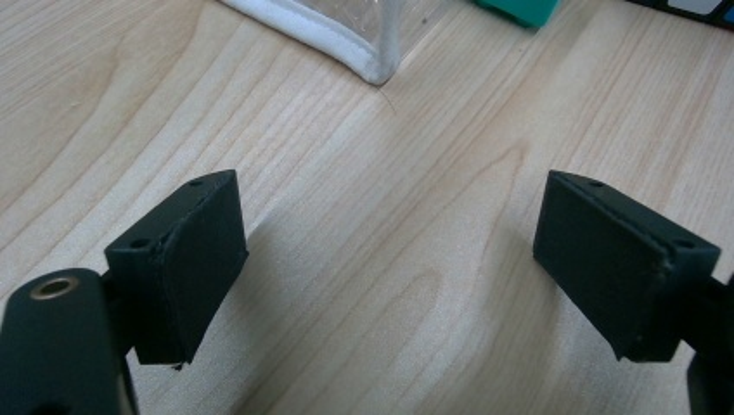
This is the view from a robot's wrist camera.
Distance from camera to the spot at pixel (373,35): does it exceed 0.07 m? yes
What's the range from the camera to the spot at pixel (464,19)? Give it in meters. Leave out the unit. 0.137
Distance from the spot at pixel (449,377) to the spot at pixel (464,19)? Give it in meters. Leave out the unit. 0.121
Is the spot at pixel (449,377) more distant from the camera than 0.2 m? no
